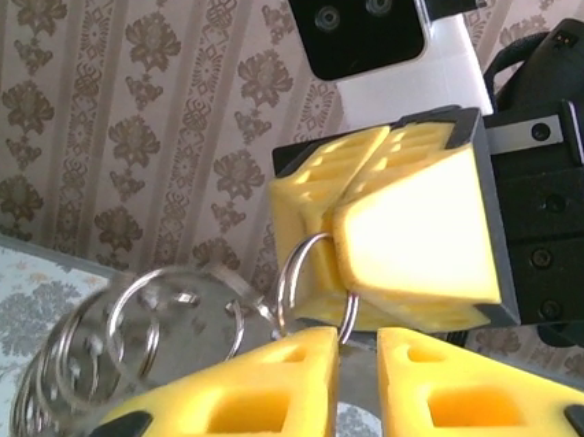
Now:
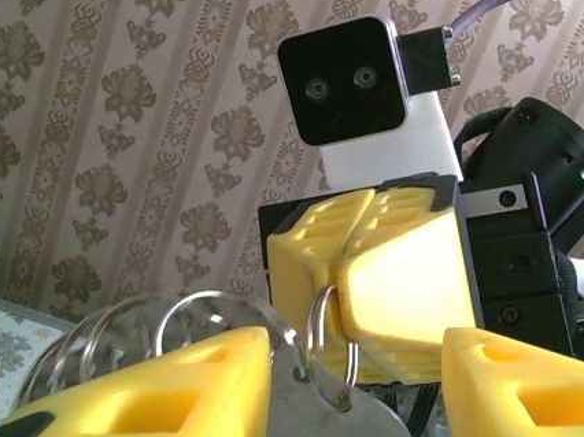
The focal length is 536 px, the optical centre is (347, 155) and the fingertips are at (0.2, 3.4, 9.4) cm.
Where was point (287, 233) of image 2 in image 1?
[288, 177]
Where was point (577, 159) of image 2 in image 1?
out of view
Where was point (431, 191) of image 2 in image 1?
[450, 125]
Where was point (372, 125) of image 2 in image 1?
[389, 56]
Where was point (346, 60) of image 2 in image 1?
out of view
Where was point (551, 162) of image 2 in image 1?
out of view
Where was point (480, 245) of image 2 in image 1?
[509, 184]
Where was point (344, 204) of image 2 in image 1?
[355, 144]
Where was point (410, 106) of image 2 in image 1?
[431, 32]
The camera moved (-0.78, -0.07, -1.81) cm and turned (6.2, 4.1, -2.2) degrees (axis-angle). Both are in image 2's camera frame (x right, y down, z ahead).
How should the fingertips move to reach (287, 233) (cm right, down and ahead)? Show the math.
Same point in image 1: (288, 177)
Lens distortion: small
Without the rotation = (288, 177) rotated by (-6.2, -4.1, 2.2) degrees = (246, 233)
Parallax in x = 246 - 287 = -41 px
Pixels from centre = 246 - 347 = -101 px
Depth = (focal length * move right - pixels from centre * move ahead) / parallax = (536 * (-0.78) - (-101) * (-1.81)) / (-41) = (-418.08 - 182.81) / (-41) = -600.89 / (-41) = 14.7 cm
Right of the camera = (x - centre x) * depth / focal length = (287 - 347) * 14.7 / 536 = -1.6 cm
Down from the camera = (y - centre y) * depth / focal length = (233 - 155) * 14.7 / 536 = 2.1 cm
From the fingertips = (right, down, depth) - fingertips = (-1.6, 2.1, 14.7) - (0.2, 3.4, 9.4) = (-1.8, -1.3, 5.3) cm
Between the fingers? no
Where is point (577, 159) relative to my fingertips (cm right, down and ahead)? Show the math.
Same point in image 1: out of view, so can't triangulate
Depth: about 24.3 cm
Right of the camera = (x - centre x) * depth / focal length = (577 - 347) * 24.3 / 536 = 10.4 cm
Down from the camera = (y - centre y) * depth / focal length = (159 - 155) * 24.3 / 536 = 0.2 cm
From the fingertips = (right, down, depth) - fingertips = (10.4, 0.2, 24.3) - (0.2, 3.4, 9.4) = (10.2, -3.2, 14.9) cm
Between the fingers? no
